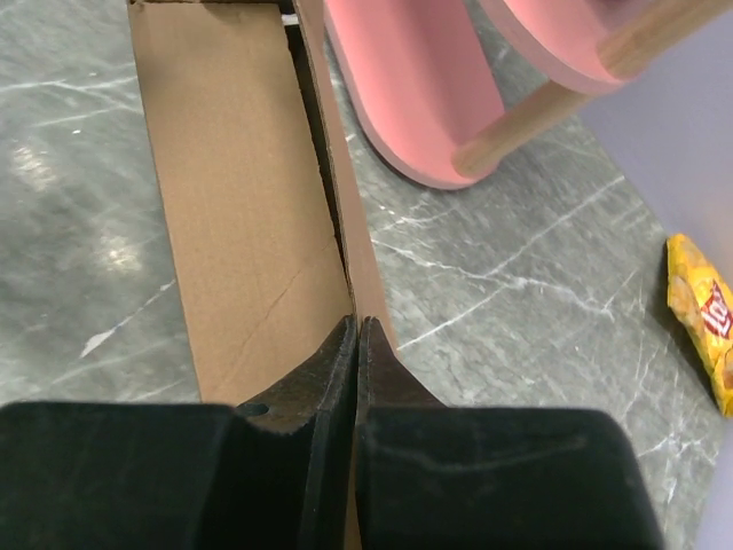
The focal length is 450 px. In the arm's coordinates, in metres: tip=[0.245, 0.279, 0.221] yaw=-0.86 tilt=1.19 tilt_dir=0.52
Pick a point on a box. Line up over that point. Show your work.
Box: pixel (270, 243)
Spot straight below the gripper: (247, 366)
Offset right in the image: about -0.025 m (measured in the arm's xy plane; from this camera angle, the point appears right of the landing spot)
Offset up in the image: about 0.036 m
Image right, in the arm's axes = (cos(yaw), sin(yaw)) = (cos(-0.86), sin(-0.86)) = (0.652, -0.758)
Image up, in the arm's axes = (-sin(yaw), cos(yaw)) = (0.758, 0.652)
Move = offset right * image right + offset up * image up = -0.025 * (0.652, -0.758) + 0.036 * (0.758, 0.652) = (0.011, 0.042) m
New position = tip + move = (0.245, 0.279) + (0.011, 0.042) = (0.256, 0.321) m
Length of the move = sqrt(0.011^2 + 0.042^2) = 0.043 m
Lined up before the move (within 0.02 m)? 0.043 >= 0.02, so no
